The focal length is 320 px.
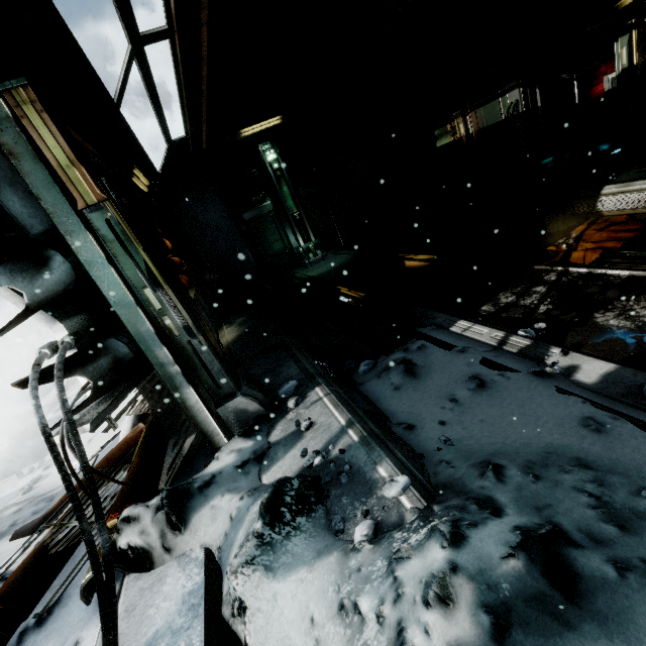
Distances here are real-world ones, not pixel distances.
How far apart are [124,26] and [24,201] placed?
6.89ft

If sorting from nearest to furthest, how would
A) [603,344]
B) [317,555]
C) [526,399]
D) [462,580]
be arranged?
[462,580]
[317,555]
[526,399]
[603,344]

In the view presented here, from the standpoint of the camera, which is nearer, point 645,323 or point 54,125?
point 54,125

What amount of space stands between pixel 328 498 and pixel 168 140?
7.17m

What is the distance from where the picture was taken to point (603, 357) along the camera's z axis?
2.62 metres

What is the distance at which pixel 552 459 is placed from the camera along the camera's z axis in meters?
1.91

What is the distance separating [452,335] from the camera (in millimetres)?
3771

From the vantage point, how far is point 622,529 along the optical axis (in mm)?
1368

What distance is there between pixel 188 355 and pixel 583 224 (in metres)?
5.72

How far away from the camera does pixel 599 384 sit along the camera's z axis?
2359mm

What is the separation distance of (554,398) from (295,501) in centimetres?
203

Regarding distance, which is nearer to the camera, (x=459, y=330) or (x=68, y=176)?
(x=68, y=176)

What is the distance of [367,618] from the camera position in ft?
3.88

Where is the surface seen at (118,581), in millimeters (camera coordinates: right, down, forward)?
(-1245, 1577, 1968)

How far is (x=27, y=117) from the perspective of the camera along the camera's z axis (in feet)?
5.52

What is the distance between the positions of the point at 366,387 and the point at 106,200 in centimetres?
264

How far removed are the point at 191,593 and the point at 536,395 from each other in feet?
8.63

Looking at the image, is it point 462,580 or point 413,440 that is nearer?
point 462,580

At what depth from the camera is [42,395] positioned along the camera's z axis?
33.3ft

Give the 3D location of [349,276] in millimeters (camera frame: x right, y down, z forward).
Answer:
(655, -1149, 7906)

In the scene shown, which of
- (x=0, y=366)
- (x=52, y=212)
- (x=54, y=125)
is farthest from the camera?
(x=0, y=366)

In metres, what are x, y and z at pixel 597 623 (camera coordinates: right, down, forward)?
(0.87, 0.96, 1.03)

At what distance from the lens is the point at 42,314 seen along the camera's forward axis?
7.27 feet
